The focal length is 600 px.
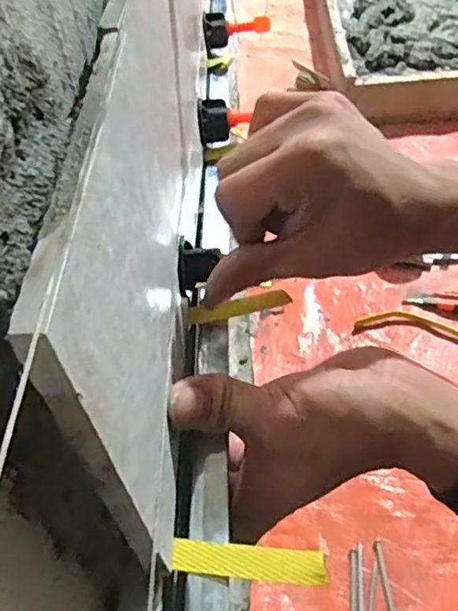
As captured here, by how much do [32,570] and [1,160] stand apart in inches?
4.54

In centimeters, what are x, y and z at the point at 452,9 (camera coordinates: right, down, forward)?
(52.4, -69.6, 136.2)

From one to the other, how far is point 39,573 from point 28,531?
0.014 meters

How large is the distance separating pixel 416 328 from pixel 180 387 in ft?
1.904

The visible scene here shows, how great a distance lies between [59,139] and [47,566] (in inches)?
5.25

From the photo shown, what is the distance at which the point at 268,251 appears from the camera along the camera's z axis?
280mm

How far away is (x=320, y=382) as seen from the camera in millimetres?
252

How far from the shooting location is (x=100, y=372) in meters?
0.162

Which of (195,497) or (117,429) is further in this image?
(195,497)

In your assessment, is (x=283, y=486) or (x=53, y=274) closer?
(x=53, y=274)

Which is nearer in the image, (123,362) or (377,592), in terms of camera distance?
(123,362)

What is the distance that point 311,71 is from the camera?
1166 millimetres

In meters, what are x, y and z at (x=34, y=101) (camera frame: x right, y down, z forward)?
(-0.064, -0.067, 0.197)

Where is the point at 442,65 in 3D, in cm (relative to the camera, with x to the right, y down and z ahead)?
(43.3, -48.7, 118.0)

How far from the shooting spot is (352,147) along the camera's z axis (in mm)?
256

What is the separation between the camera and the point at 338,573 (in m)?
0.599

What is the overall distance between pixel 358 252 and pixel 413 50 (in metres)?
1.102

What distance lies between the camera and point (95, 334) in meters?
0.161

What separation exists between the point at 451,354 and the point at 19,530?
66.9 cm

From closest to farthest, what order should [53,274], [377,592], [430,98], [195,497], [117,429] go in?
[53,274]
[117,429]
[195,497]
[377,592]
[430,98]

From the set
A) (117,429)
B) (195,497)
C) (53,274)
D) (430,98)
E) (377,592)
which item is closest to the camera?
(53,274)

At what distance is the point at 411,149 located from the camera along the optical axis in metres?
1.065

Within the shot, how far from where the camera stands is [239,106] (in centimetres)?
124.2
